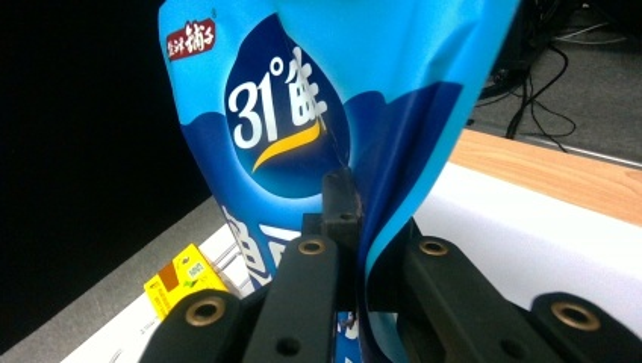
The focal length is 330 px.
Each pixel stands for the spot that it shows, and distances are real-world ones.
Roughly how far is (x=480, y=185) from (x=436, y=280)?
29.6 centimetres

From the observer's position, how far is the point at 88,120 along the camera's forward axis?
40.01 inches

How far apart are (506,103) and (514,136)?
0.768ft

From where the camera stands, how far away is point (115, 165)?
1115 millimetres

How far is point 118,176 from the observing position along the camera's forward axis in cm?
113.1

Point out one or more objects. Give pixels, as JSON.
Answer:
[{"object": "blue snack bag", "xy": [303, 114]}]

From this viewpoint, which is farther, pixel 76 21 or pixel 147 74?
pixel 147 74

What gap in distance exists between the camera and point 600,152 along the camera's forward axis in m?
1.054

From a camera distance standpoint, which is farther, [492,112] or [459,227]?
[492,112]

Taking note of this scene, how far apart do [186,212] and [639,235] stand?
136.6 centimetres

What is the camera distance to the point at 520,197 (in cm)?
30.0

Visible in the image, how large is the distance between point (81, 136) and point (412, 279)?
123.2 cm

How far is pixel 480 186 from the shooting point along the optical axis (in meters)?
0.322

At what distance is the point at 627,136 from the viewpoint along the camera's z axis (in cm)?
106.0

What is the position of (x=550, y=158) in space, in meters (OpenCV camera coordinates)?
(0.243, -0.024, 0.346)

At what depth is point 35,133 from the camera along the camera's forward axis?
3.090 ft

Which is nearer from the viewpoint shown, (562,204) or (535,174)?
(562,204)

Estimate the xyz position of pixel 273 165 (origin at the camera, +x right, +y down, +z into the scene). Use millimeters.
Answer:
(-20, -6, 138)
